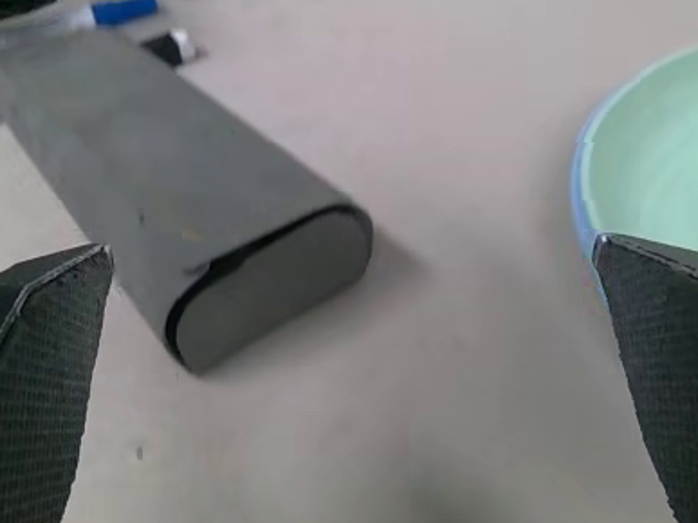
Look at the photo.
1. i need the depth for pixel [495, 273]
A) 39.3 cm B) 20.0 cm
B)
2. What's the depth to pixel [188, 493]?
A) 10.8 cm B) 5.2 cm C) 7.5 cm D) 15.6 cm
D)
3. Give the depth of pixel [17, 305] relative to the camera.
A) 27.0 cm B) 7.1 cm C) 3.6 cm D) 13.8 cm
B)
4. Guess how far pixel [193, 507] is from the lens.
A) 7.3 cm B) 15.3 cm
B)
